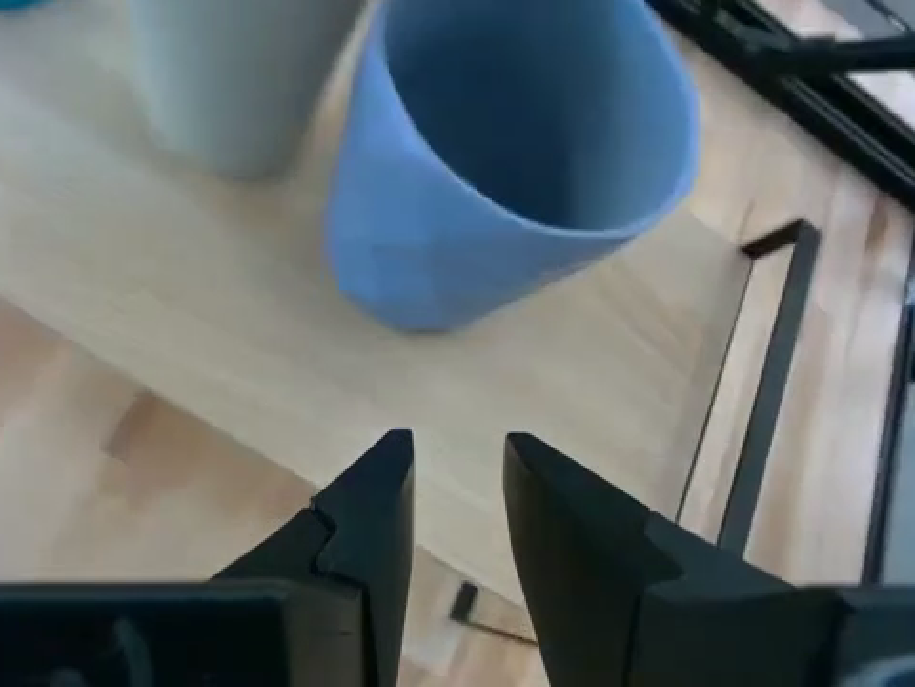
(1) What distance along the pointing axis separates the jaws from the blue-grey mug? Round it.
Solution: The blue-grey mug: 12 centimetres.
(2) For alignment with the blue-grey mug, what lateral step should the arm take? Round it.
Solution: About 2 centimetres right.
